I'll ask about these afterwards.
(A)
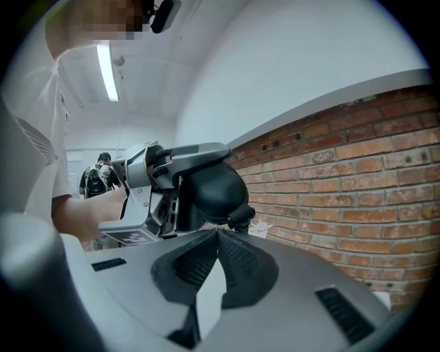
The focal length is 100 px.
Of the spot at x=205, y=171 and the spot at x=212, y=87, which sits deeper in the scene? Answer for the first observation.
the spot at x=212, y=87
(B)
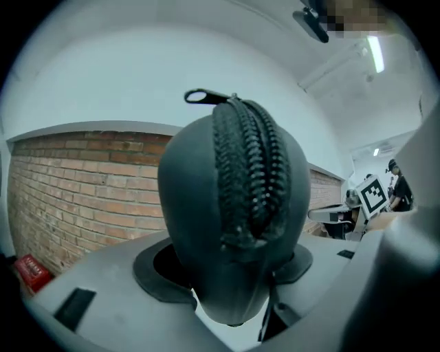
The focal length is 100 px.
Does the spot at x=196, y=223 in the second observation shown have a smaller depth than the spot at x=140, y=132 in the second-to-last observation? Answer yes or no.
yes
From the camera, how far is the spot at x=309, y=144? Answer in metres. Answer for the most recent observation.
0.769 meters
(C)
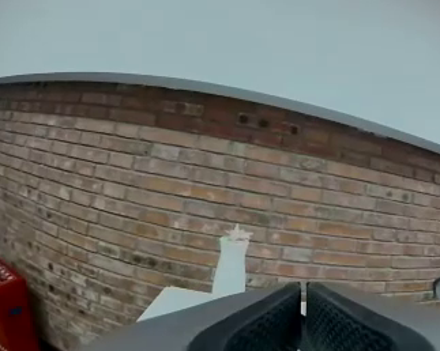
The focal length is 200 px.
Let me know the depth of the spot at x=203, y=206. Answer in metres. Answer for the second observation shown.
0.061 meters
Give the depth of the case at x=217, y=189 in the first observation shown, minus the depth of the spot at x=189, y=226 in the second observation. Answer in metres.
0.045 meters
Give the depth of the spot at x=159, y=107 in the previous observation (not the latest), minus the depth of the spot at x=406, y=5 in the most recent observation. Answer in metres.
-0.184 meters
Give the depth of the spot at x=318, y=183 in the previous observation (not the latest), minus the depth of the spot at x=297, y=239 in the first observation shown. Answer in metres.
0.642 meters
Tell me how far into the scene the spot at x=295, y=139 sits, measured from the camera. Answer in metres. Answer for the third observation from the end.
0.404 meters
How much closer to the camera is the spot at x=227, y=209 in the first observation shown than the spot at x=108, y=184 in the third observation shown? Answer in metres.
0.738 meters
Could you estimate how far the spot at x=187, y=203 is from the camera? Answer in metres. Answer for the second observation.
0.063 meters
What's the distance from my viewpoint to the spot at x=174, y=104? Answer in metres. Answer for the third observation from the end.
2.087 meters
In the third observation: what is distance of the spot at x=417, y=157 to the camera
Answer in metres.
0.613 meters
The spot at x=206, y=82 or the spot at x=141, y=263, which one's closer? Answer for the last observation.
the spot at x=206, y=82
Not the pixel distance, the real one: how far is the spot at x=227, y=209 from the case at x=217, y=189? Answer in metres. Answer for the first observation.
0.024 meters
